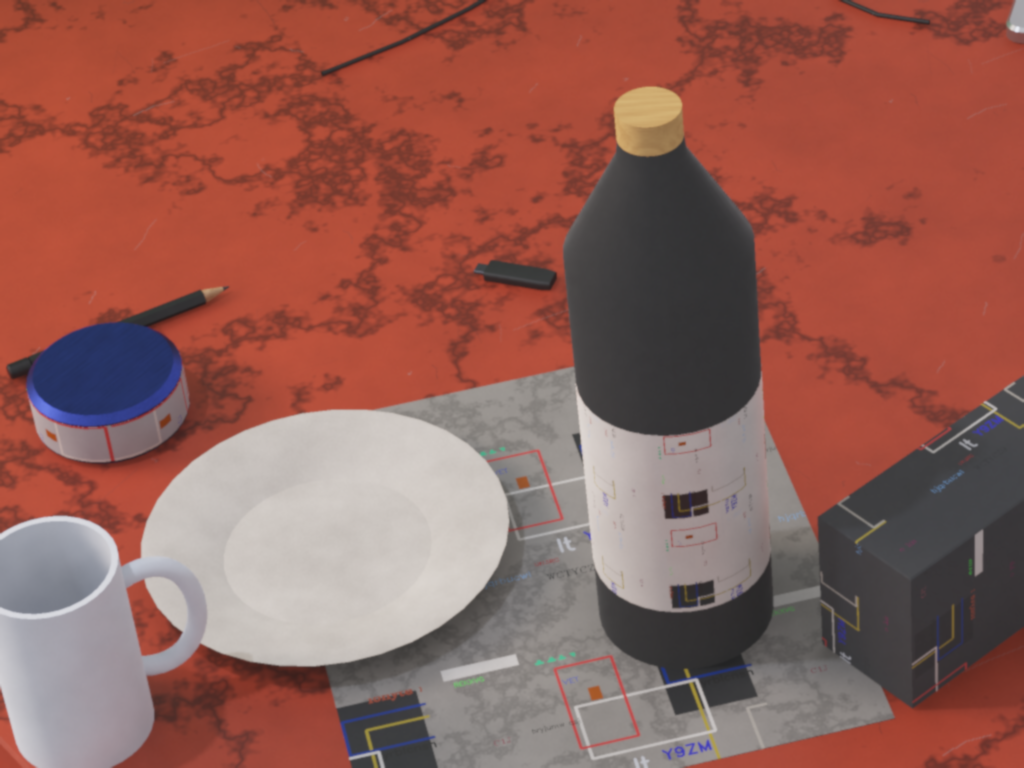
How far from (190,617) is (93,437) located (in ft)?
0.61

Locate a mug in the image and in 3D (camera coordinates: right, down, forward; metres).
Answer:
(82, 647), at (-0.203, 0.124, 1.561)

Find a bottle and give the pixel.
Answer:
(670, 398)

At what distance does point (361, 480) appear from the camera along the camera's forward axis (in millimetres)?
1750

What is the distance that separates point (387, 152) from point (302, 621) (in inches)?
15.66

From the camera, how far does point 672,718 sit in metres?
1.61

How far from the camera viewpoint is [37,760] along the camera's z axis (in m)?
1.62

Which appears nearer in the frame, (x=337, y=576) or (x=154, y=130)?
(x=337, y=576)

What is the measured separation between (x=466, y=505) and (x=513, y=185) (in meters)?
0.29

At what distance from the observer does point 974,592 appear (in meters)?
1.58

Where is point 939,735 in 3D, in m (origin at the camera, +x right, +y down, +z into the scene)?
(0.205, 0.168, 1.583)

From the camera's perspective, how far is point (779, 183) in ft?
6.29

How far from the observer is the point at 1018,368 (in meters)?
1.78

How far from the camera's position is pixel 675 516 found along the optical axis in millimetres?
1563

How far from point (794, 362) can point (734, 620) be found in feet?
0.74

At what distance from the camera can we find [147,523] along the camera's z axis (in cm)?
172.1

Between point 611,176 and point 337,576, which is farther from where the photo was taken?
point 337,576

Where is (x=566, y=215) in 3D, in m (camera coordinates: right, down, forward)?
(0.032, -0.097, 1.913)

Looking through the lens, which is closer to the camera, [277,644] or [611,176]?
[611,176]
